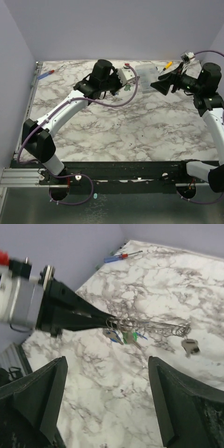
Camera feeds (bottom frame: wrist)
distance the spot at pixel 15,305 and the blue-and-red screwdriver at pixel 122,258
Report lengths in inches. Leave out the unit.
28.8
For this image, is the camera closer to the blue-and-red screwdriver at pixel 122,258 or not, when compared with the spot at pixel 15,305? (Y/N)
N
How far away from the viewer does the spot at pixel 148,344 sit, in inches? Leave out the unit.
20.7
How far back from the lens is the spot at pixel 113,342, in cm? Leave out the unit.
58.5
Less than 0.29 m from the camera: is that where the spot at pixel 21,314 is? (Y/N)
Y
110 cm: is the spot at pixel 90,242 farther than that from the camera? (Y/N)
N
